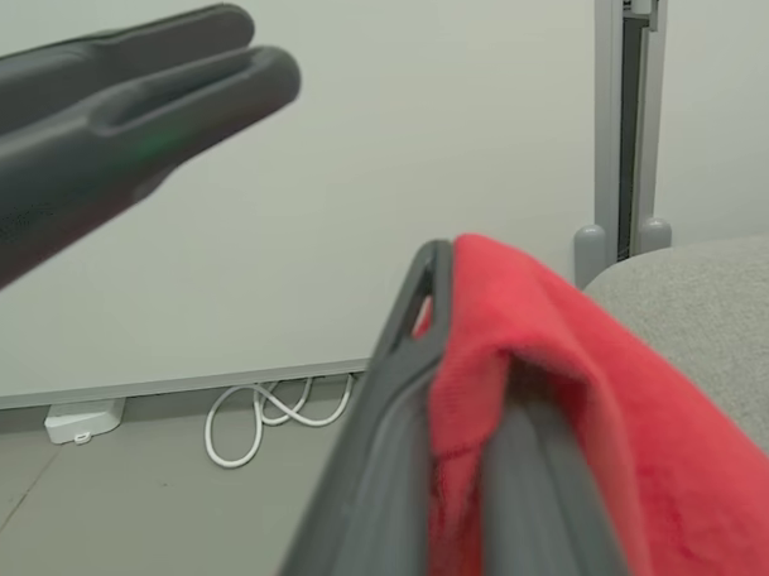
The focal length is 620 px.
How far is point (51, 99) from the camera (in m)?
0.120
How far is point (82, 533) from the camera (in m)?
0.707
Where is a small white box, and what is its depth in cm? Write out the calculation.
Position in the image: (76, 420)
Edges: (46, 426), (120, 419)
Size in the image = √((120 − 46)² + (426 − 419)²) = 74 px
Real size ≈ 9.7 cm
Distance = focal length × real size / size in the image = 620 × 9.7 / 74 = 81.3 cm
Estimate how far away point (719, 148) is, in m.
0.730
